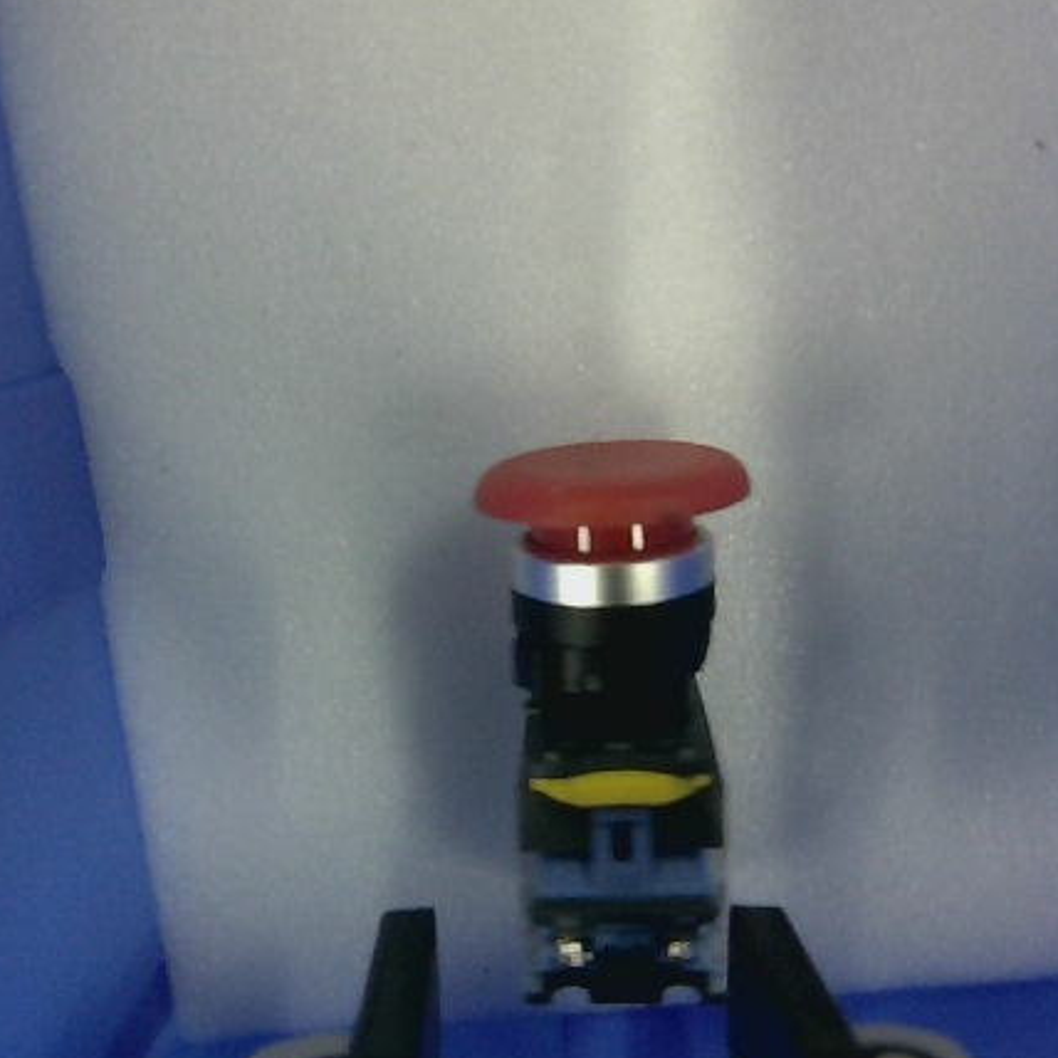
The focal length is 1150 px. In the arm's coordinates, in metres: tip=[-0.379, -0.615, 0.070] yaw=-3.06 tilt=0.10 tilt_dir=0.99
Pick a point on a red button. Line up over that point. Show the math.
Red button: at (599, 500)
Spot straight below the gripper: (581, 971)
Offset right in the image ≈ 0.003 m
Offset up in the image ≈ 0.066 m
Image right, in the arm's axes = (cos(yaw), sin(yaw)) = (cos(-3.06), sin(-3.06)) = (-0.997, -0.082)
Image up, in the arm's axes = (-sin(yaw), cos(yaw)) = (0.082, -0.997)
Move = offset right × image right + offset up × image up = 0.003 × (-0.997, -0.082) + 0.066 × (0.082, -0.997) = (0.002, -0.066) m
Target = tip + move = (-0.379, -0.615) + (0.002, -0.066) = (-0.377, -0.681) m
Distance to move = √(0.002² + (-0.066)²) = 0.066 m
Already lined up (within 0.02 m)? 0.066 ≥ 0.02, so no
